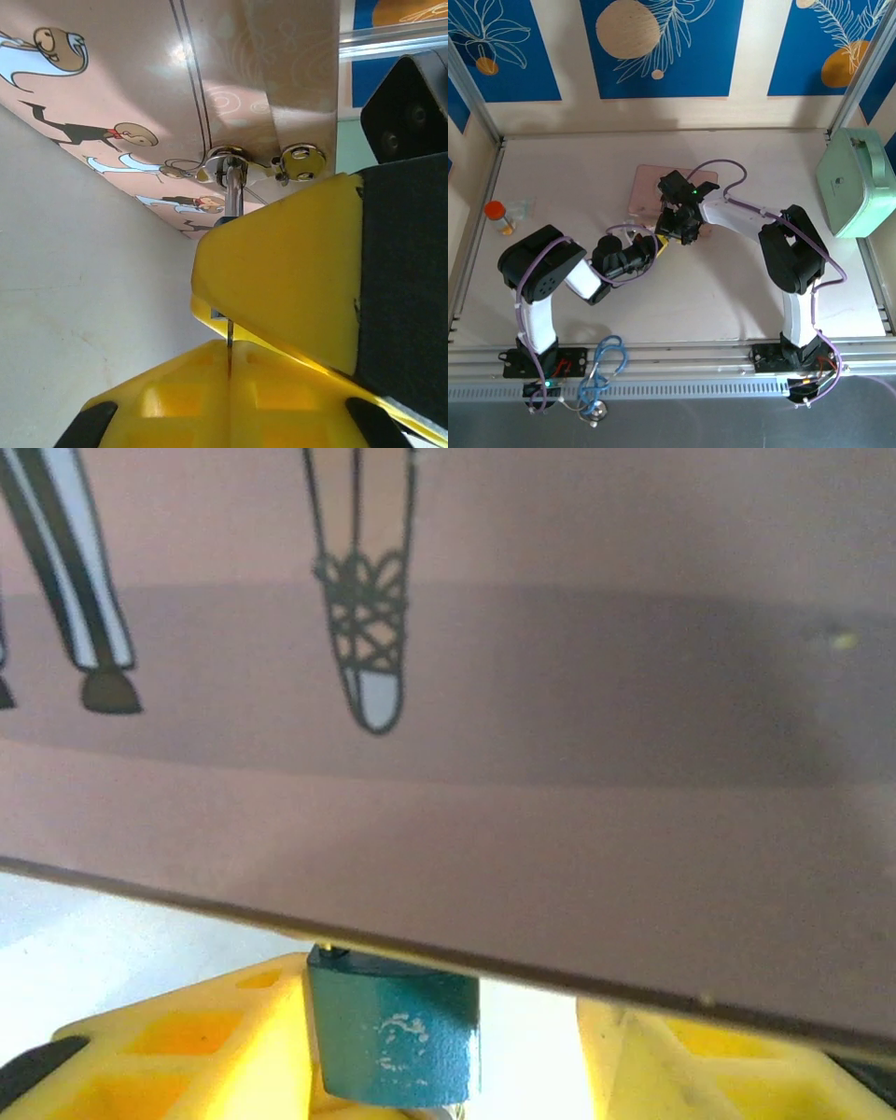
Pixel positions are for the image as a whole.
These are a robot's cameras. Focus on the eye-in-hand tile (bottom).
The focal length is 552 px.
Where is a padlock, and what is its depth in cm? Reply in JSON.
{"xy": [393, 1043], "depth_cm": 8.0}
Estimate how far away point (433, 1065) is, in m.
0.081
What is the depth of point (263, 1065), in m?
0.065
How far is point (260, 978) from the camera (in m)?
0.081
